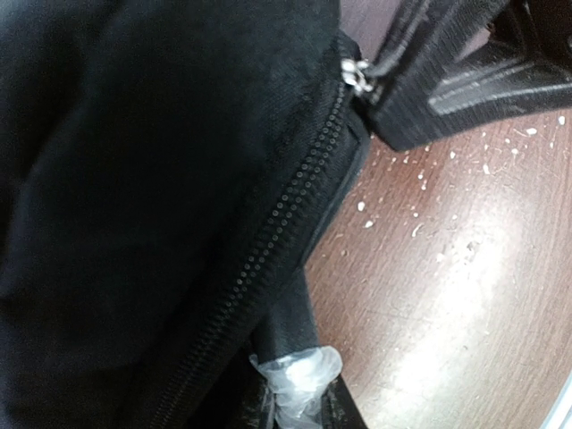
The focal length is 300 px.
The distance from the camera to the spot at (271, 345) is 7 cm.
Relative to the camera, the spot at (541, 314) sits at a depth of 12 cm.
In camera coordinates, the spot at (457, 186) has a depth of 14 cm.
The range from the camera to the spot at (327, 282) is 15 cm.
